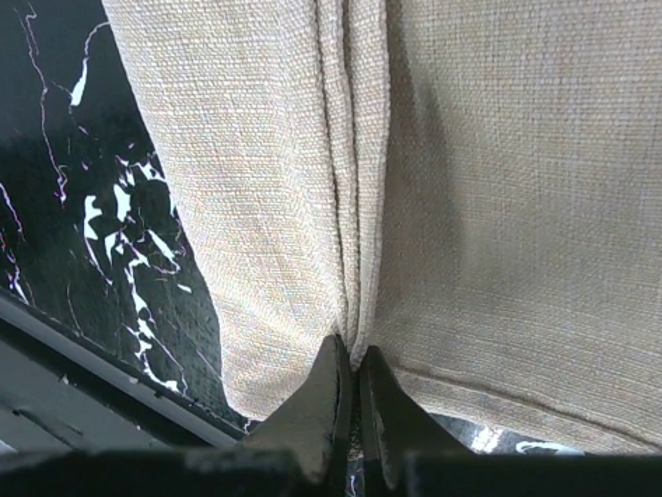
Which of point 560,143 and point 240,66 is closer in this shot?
point 560,143

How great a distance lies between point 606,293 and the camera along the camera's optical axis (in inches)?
4.49

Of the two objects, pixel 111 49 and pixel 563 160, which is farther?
pixel 111 49

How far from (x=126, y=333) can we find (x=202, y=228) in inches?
4.22

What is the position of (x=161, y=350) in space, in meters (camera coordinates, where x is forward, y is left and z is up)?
(0.227, 0.069, -0.042)

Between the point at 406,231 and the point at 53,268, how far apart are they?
175 millimetres

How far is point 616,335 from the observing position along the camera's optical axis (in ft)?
0.386

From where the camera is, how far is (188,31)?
12.5 centimetres

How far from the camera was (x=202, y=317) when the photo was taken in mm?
201

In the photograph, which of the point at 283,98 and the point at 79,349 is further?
the point at 79,349

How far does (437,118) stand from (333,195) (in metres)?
0.027

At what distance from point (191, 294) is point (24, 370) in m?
0.168

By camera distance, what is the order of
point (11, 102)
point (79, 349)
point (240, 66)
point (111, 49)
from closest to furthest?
point (240, 66) → point (111, 49) → point (11, 102) → point (79, 349)

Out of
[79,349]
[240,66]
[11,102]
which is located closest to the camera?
[240,66]

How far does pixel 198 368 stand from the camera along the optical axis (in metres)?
0.219

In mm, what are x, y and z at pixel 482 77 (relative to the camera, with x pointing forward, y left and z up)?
(105, -29, 32)

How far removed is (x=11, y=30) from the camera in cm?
18.0

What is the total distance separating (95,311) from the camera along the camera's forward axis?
23.9 centimetres

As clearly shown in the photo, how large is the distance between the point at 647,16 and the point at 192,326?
6.76 inches

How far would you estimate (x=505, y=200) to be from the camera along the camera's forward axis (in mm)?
115

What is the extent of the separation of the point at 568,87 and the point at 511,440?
0.323ft

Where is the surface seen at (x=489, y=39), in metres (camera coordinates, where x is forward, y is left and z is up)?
(0.101, -0.029, 0.038)

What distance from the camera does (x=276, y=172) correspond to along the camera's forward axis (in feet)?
0.436
